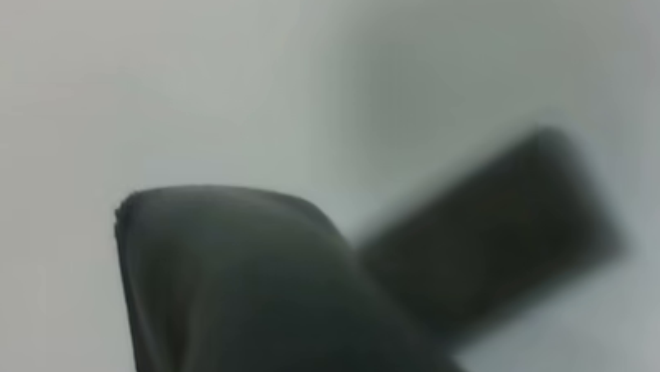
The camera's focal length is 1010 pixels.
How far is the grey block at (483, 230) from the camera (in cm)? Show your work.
True span ≈ 5.6 cm
Edges: (456, 182), (527, 306)
Span in the image = √((527 − 456)² + (306 − 182)²) = 143 px
Distance from the camera = focal length × true span ÷ span in the image = 1010 × 5.6 ÷ 143 = 39.6 cm
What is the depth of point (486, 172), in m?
0.38
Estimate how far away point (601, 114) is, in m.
0.36
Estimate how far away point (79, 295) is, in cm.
47.8
